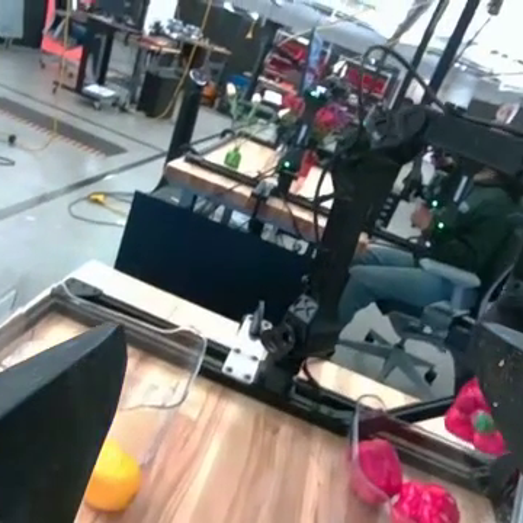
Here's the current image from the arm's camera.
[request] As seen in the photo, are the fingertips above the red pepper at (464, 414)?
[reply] yes
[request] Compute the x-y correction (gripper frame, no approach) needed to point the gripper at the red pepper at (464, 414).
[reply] right: 0.198 metres, down: 0.254 metres
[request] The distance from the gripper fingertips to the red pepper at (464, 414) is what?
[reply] 0.444 metres
